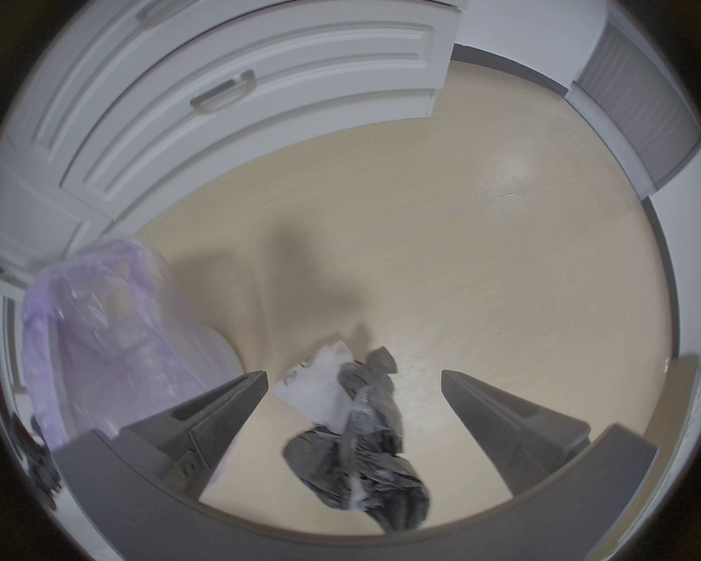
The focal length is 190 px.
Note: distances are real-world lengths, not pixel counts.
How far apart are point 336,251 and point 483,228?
246 mm

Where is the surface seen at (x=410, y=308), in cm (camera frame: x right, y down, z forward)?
(8.0, 3.6, 24.9)

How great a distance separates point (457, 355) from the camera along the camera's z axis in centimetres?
22.9

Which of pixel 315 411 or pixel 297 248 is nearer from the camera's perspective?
pixel 315 411

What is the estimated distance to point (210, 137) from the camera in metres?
0.237

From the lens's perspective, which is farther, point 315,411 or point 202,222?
point 202,222

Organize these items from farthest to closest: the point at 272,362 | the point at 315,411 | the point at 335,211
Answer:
the point at 335,211 → the point at 272,362 → the point at 315,411

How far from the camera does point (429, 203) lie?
0.285 m

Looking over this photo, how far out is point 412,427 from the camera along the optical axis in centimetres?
21.0

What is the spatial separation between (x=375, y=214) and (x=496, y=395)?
0.274m

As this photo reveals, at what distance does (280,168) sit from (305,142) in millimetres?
83

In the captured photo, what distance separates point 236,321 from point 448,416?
339 mm

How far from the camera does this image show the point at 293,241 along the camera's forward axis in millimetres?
282

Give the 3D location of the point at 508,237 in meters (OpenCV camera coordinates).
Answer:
(0.271, -0.076, 0.265)

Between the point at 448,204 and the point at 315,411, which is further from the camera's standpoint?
the point at 448,204

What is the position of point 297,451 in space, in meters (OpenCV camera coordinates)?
(-0.035, 0.110, 0.094)

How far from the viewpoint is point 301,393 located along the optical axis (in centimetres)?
17.4

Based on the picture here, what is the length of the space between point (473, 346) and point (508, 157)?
43.5 cm

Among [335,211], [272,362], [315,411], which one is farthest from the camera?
[335,211]

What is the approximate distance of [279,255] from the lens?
27.8 centimetres

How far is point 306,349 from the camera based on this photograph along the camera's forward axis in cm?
24.5

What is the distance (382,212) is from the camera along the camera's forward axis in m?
0.284

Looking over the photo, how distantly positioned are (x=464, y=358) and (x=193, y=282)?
0.454 meters
